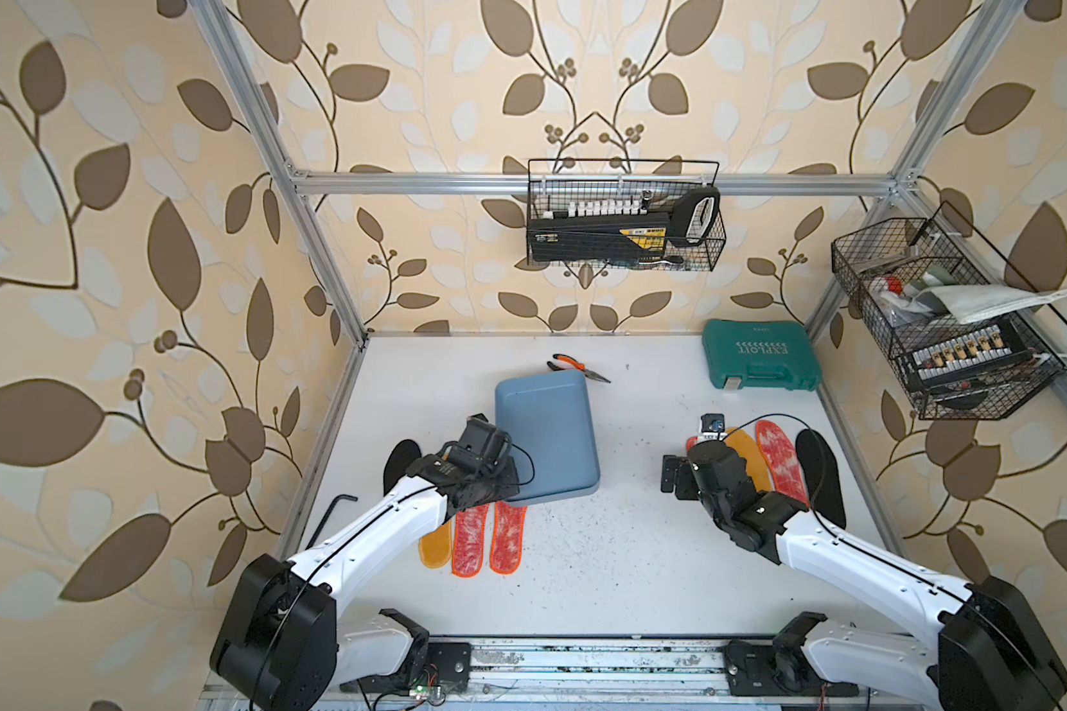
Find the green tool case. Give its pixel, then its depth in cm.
(740, 354), 112.9 cm
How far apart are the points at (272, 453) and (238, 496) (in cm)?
11.1
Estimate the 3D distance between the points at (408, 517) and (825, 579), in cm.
48.3
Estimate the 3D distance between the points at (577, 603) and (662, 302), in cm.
72.9
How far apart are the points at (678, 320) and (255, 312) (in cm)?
93.9
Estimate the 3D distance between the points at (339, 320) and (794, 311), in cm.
116.1
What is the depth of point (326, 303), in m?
1.133
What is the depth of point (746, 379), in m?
1.085
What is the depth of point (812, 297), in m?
1.178
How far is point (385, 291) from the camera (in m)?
1.164
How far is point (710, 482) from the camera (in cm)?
66.1
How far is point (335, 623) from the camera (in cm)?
42.3
